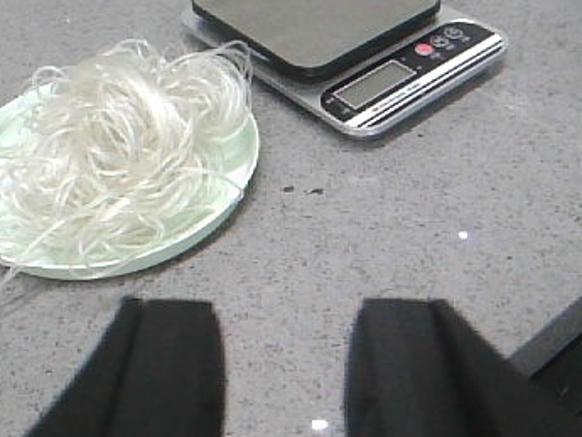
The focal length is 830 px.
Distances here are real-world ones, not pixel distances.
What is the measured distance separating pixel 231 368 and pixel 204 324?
11.83 inches

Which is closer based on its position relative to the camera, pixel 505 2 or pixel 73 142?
pixel 73 142

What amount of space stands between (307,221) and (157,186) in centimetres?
8.8

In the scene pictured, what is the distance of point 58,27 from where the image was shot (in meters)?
0.64

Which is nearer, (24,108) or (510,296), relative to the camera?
(510,296)

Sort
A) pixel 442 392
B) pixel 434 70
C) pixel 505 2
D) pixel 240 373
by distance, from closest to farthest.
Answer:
pixel 442 392, pixel 240 373, pixel 434 70, pixel 505 2

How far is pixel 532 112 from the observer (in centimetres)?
52.4

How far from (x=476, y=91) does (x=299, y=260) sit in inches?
7.34

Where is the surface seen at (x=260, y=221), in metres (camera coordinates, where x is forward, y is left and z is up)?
(0.470, 0.017, -0.002)

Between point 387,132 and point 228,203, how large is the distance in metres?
0.12

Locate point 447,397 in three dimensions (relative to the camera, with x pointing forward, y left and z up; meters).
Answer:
(0.095, -0.018, -0.020)

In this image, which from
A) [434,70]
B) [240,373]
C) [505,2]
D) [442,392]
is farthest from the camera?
[505,2]

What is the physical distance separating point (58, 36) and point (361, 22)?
0.797 ft

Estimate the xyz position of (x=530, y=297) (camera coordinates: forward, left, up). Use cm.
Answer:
(41.8, -11.9, -3.9)

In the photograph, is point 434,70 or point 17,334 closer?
point 17,334

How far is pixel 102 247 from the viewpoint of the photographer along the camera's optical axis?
43.0 centimetres

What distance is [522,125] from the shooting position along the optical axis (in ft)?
1.69

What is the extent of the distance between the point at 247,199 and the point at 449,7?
253 mm

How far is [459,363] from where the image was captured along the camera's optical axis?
9.6 cm

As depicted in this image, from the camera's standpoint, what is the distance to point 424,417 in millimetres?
92

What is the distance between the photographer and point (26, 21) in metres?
0.65

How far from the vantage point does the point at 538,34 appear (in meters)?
0.59

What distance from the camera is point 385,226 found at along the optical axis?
46.0 cm
